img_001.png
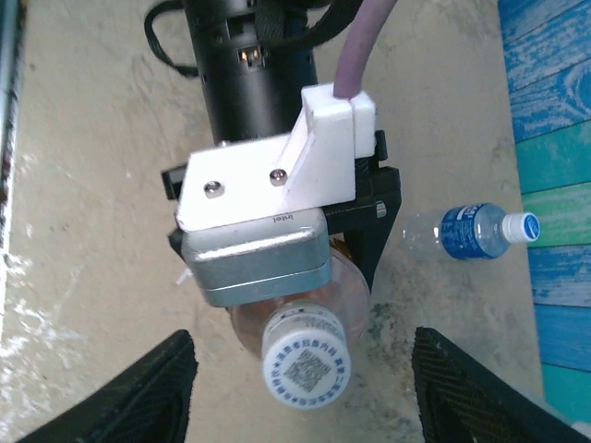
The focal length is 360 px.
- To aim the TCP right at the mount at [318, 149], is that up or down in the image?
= up
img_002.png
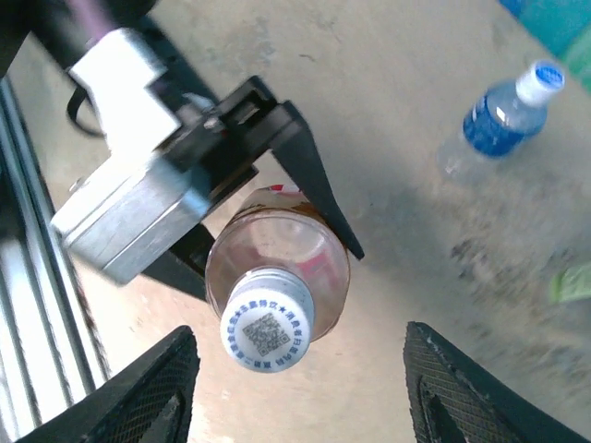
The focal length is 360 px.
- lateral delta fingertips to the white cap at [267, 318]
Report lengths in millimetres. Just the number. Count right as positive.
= -11
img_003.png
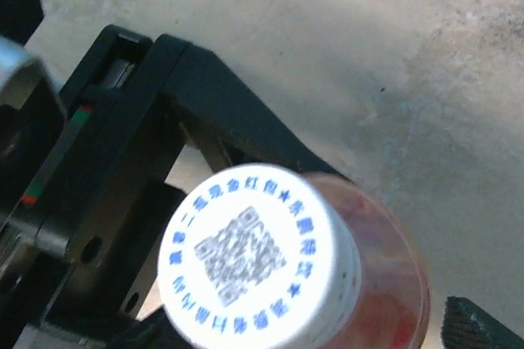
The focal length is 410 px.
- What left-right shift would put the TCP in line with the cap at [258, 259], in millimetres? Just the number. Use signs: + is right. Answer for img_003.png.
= -9
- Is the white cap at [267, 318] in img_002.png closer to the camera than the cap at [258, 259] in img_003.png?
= Nope.
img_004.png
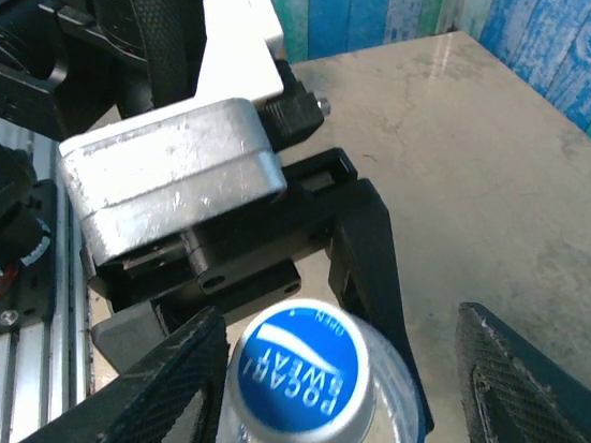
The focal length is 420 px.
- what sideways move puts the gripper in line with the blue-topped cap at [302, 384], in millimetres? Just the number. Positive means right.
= -8
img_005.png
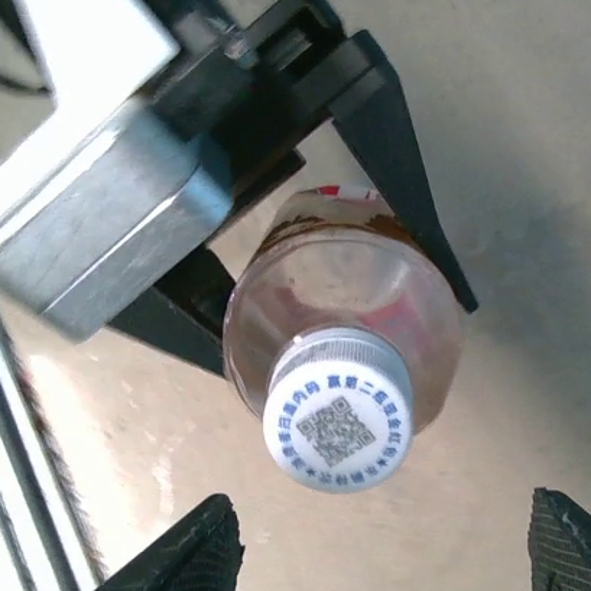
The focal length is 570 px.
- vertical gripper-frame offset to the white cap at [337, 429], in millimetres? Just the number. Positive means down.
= -5
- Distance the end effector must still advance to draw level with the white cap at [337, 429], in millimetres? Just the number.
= 19
